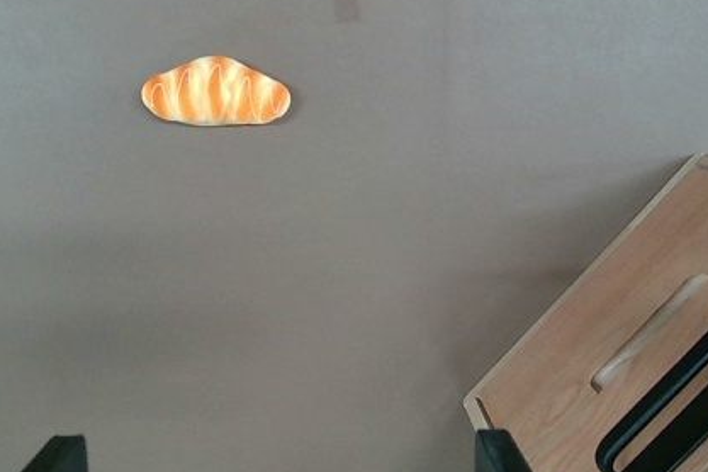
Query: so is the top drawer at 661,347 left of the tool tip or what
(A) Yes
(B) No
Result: (B)
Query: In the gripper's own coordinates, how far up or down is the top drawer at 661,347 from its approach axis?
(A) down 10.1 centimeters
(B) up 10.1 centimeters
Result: (A)
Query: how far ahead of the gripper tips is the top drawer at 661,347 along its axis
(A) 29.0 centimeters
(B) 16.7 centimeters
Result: (A)
